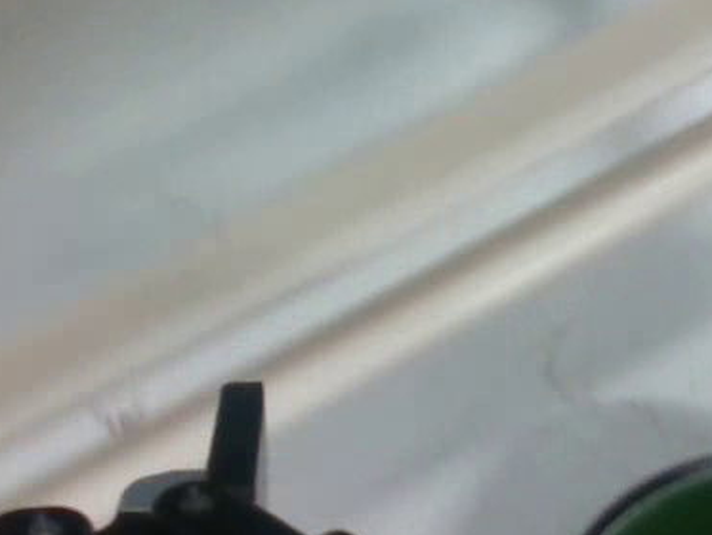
point (71, 253) depth (from camera): 47.5 centimeters
point (123, 52) depth (from camera): 49.1 centimeters
point (84, 352) depth (from camera): 31.1 centimeters
point (54, 218) depth (from camera): 47.8 centimeters
point (365, 100) depth (from camera): 48.4 centimeters
point (273, 365) depth (from camera): 34.9 centimeters
range point (84, 352) to point (123, 52): 21.6 centimeters
